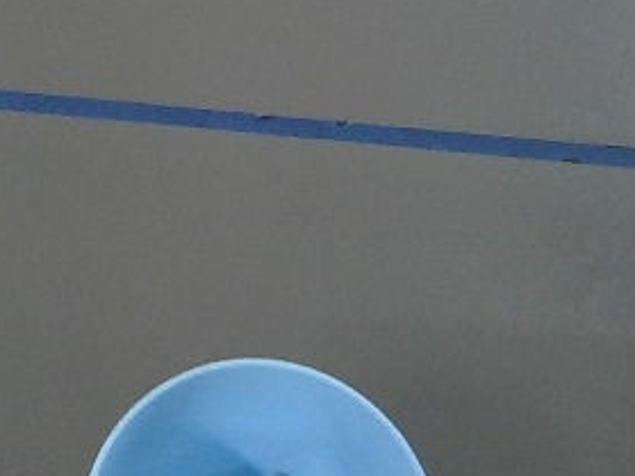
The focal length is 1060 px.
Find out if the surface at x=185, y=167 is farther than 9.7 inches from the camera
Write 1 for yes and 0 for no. 1
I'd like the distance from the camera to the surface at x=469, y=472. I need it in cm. 33.6 centimetres.
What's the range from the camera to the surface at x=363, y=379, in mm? That's 347 millimetres.
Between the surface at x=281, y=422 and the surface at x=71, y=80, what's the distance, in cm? I get 18.6 centimetres.
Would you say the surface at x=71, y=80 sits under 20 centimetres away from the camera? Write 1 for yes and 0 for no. 0
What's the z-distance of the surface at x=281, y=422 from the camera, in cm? I'd estimate 26.7 centimetres.
